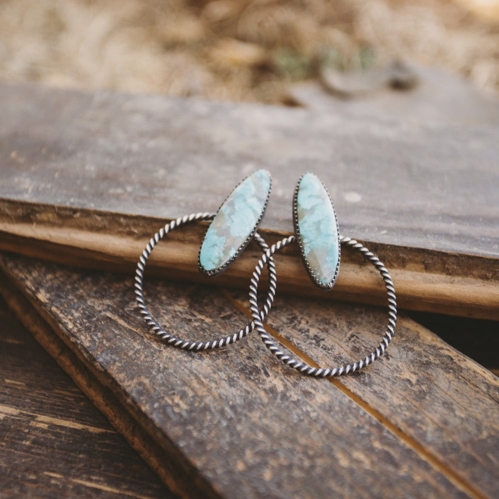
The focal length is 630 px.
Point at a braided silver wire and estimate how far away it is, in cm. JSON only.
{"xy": [298, 362], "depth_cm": 16.3}
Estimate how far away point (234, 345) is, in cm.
16.7
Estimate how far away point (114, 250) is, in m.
0.18
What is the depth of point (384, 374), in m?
0.16
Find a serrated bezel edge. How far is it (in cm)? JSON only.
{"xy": [299, 238], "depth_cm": 17.5}
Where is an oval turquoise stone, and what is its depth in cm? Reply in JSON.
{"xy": [317, 231], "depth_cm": 17.5}
